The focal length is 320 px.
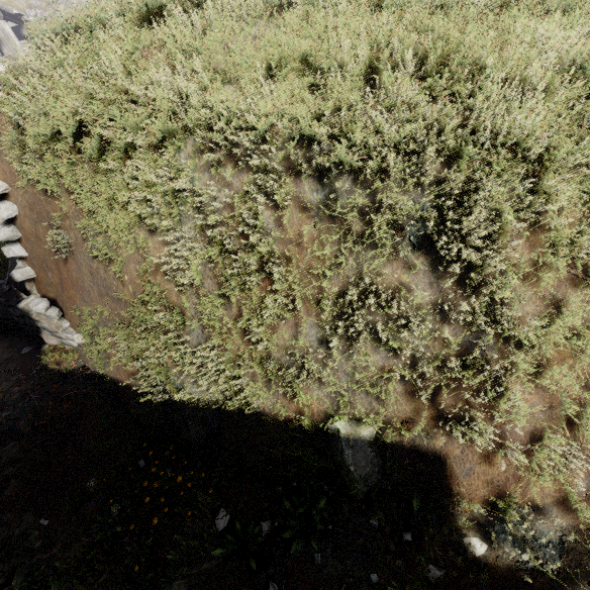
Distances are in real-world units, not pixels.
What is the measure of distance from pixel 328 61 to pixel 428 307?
1.85 meters

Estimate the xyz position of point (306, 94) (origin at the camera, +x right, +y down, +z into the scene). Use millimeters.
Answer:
(79, -1404, 2321)

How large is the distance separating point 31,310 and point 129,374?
190cm

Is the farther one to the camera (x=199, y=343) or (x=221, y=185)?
(x=199, y=343)

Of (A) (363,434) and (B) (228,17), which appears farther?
(B) (228,17)

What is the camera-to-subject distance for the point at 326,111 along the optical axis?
88.2 inches

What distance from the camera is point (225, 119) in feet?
8.20

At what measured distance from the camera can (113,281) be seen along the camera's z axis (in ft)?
10.3

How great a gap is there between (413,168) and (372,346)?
50.8 inches

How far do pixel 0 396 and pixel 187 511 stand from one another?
310cm

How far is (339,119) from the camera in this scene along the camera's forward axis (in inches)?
93.4

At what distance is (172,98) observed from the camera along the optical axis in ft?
8.13

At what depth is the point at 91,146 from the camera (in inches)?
107

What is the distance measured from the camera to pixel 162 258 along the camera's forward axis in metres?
2.96

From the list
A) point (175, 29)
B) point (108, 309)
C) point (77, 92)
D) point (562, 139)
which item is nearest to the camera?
point (562, 139)

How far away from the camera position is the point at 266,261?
2.67 metres

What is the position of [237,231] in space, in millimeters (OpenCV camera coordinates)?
(-461, -504, 2610)

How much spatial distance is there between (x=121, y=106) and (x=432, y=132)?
2411 millimetres

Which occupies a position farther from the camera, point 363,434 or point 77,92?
point 77,92

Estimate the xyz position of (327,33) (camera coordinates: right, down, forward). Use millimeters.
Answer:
(245, -1964, 2510)

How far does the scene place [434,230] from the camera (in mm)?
2233

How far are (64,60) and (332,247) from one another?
9.60 feet

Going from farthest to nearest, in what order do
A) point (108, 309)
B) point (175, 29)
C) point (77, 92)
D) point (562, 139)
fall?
1. point (108, 309)
2. point (77, 92)
3. point (175, 29)
4. point (562, 139)
